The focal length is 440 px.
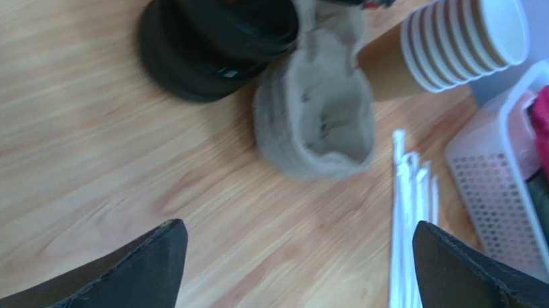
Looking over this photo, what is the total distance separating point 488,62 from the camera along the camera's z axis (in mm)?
386

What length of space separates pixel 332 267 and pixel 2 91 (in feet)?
1.02

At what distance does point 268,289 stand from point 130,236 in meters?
0.13

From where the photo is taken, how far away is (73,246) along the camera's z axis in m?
0.29

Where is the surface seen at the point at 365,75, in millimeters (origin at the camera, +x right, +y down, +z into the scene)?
(101, -86, 478)

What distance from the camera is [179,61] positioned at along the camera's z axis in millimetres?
300

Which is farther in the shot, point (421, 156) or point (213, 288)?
point (421, 156)

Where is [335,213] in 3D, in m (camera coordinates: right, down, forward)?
(0.064, 0.062, 0.448)

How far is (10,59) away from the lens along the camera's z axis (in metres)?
0.30

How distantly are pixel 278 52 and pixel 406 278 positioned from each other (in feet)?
1.06

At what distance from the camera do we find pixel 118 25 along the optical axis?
348 mm

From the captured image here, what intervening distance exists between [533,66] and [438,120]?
0.529ft

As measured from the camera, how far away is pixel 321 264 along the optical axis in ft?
1.39

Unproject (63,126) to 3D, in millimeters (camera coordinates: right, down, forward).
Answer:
(-144, -18, 307)

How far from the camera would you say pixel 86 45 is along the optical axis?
32.9 cm

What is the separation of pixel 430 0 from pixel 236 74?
0.48m

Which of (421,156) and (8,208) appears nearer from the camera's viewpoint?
(8,208)

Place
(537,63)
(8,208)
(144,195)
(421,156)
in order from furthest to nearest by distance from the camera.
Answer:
(537,63) → (421,156) → (144,195) → (8,208)

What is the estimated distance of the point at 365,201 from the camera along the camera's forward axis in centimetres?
48.2

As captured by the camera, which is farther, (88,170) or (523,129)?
(523,129)

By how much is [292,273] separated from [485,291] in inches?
12.79

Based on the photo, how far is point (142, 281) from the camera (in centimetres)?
10.8

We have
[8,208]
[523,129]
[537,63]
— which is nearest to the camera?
[8,208]
